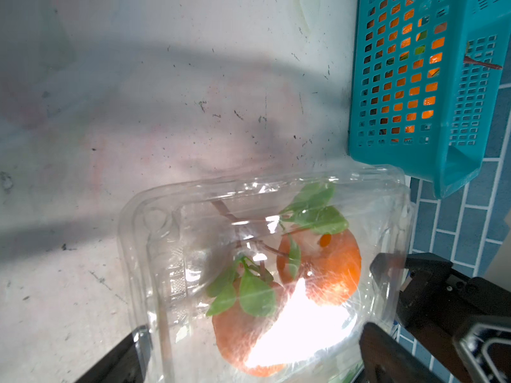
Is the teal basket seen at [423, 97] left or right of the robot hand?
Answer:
Pretty sure it's right.
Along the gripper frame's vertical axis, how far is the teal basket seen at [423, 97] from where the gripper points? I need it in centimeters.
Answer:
Shift 8 cm up.
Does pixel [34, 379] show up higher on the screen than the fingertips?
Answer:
No.
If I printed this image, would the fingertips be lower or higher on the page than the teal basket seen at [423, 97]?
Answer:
In the image, the fingertips appear lower than the teal basket seen at [423, 97].
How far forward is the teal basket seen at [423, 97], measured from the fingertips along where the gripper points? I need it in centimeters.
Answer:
Around 15 cm to go.
